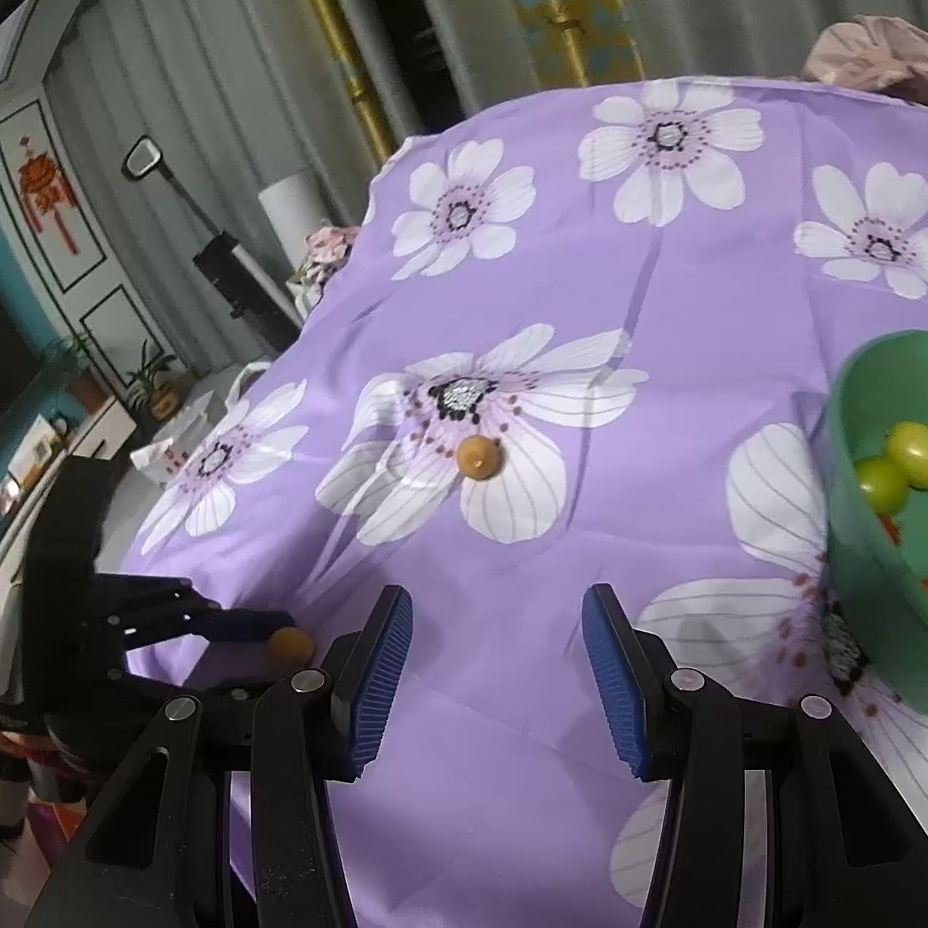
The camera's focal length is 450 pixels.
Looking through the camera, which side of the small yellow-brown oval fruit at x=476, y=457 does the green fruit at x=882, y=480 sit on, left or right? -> right
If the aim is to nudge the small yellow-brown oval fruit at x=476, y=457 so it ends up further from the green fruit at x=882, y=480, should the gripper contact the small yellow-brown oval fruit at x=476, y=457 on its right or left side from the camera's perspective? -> right
